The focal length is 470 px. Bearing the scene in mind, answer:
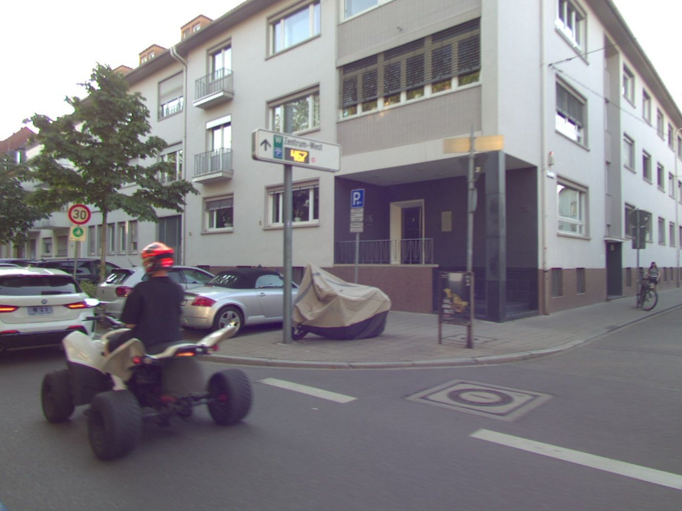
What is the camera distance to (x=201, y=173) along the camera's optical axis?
1996 centimetres

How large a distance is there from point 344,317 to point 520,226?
726 centimetres

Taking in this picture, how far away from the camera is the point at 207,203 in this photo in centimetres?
1990

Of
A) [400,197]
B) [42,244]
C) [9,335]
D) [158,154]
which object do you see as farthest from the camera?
[42,244]

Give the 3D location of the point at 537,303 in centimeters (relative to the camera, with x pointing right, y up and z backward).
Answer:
(544, -128, -1312)

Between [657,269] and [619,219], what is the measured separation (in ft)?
13.7

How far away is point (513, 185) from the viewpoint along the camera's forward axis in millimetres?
13394

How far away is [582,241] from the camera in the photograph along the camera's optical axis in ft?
52.0

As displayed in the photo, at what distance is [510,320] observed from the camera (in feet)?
38.0

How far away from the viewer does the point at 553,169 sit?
14.0m

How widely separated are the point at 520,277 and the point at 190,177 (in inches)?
558

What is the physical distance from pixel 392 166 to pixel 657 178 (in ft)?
67.6

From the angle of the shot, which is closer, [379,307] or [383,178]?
[379,307]

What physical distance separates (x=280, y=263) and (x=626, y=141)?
16.9 m

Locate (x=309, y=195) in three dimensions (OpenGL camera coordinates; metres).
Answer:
(-1.06, 1.93, -15.77)

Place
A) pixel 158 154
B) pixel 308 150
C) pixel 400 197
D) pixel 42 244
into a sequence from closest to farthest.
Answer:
pixel 308 150
pixel 158 154
pixel 400 197
pixel 42 244

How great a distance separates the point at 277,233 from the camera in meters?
16.5

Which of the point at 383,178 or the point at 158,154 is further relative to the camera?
the point at 383,178

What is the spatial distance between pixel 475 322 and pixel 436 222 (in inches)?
299

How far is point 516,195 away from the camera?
1342 centimetres

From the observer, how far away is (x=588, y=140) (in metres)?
16.7

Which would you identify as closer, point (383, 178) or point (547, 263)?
point (547, 263)

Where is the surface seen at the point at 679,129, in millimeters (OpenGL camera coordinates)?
(22223, 8075, -30861)
